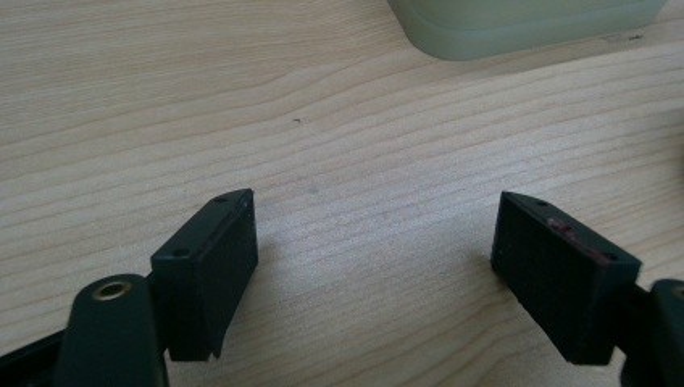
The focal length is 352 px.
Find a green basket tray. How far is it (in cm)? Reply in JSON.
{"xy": [523, 24], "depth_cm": 13.7}
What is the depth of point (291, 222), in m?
0.111
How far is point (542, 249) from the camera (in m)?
0.074
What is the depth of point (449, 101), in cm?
13.5
